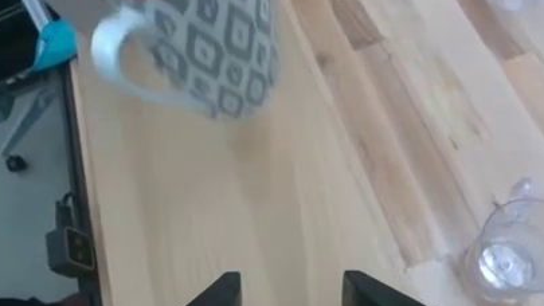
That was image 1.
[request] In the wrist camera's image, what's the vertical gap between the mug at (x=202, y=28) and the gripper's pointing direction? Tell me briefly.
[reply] About 6.5 cm up.
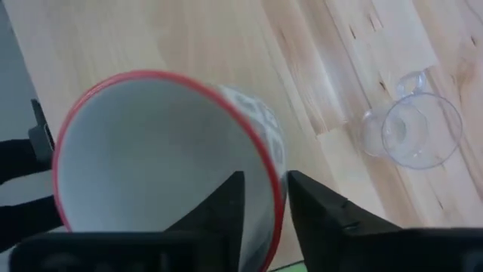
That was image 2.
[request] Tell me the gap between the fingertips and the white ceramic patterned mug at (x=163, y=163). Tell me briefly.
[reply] 5.7 cm away.
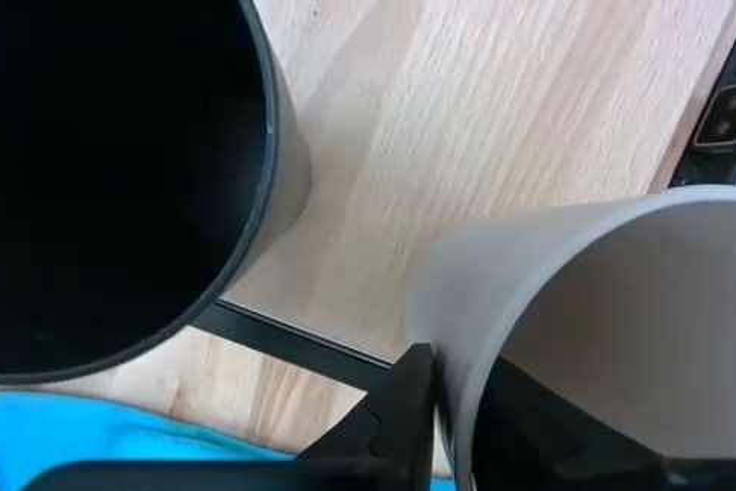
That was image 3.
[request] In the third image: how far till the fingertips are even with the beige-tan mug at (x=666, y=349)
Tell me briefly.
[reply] 2.5 cm or so.
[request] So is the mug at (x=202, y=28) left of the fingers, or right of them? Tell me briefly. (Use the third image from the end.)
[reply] Easy: left.
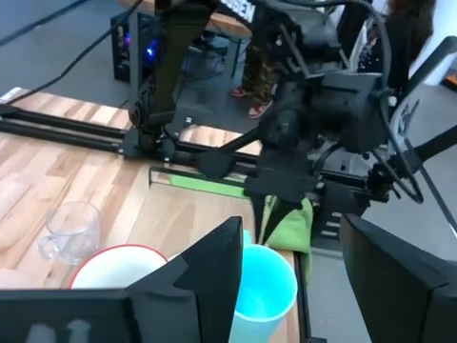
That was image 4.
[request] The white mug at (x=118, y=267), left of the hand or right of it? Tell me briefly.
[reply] Going by the photo, left.
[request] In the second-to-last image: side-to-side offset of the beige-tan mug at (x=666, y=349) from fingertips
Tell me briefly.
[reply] Around 6.5 cm right.
